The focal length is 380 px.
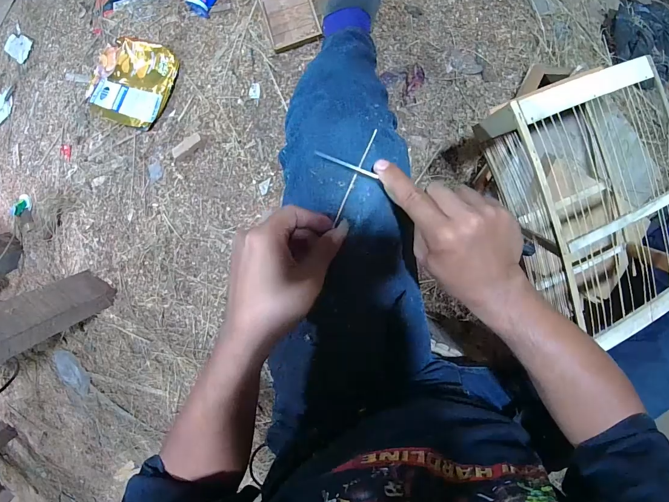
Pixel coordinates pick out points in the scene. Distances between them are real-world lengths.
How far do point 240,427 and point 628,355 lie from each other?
0.48 m

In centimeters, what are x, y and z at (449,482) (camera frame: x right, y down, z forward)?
(10.1, 20.4, 27.3)

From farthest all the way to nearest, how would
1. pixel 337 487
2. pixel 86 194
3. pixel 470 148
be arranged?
pixel 86 194
pixel 470 148
pixel 337 487

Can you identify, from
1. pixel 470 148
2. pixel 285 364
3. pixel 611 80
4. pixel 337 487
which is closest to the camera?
pixel 337 487

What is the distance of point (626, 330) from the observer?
0.34 m

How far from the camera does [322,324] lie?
38.4 centimetres

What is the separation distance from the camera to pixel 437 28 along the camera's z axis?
2.326ft

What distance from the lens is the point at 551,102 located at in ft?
1.02

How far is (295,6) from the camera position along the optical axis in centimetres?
72.2

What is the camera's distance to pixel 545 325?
29.3 centimetres

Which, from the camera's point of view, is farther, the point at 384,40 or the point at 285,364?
the point at 384,40

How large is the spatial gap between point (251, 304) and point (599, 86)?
1.346 feet

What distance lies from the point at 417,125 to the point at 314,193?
0.51m

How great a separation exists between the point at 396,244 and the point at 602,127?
480mm

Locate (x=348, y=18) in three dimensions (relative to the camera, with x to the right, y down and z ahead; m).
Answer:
(0.025, -0.449, 0.622)

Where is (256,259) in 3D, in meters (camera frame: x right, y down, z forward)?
(-0.062, 0.006, 0.293)

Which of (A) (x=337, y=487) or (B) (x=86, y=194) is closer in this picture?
(A) (x=337, y=487)

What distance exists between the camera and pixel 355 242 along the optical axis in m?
0.35

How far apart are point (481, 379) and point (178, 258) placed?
0.73 m

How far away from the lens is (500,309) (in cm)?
30.2

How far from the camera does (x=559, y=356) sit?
11.29 inches

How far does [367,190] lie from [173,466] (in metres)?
0.34
